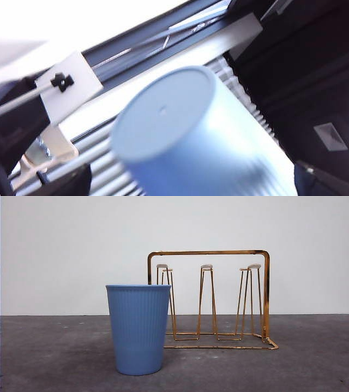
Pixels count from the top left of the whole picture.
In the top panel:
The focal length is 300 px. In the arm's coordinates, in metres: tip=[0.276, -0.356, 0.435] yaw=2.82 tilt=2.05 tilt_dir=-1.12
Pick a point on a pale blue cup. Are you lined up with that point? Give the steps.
Pale blue cup: at (201, 170)
Spot straight below the gripper: (192, 172)
Offset right in the image ≈ 0.002 m
Offset up in the image ≈ 0.000 m
Image right, in the arm's axes = (cos(yaw), sin(yaw)) = (cos(2.82), sin(2.82)) = (-0.949, 0.316)
Image up, in the arm's axes = (-sin(yaw), cos(yaw)) = (-0.316, -0.949)
Move = offset right * image right + offset up * image up = 0.002 * (-0.949, 0.316) + 0.000 * (-0.316, -0.949) = (-0.002, 0.001) m
New position = tip + move = (0.276, -0.356) + (-0.002, 0.001) = (0.274, -0.355) m
Distance to move = sqrt((-0.002)^2 + 0.001^2) = 0.002 m
Lined up (within 0.02 m)? 0.002 < 0.02, so yes
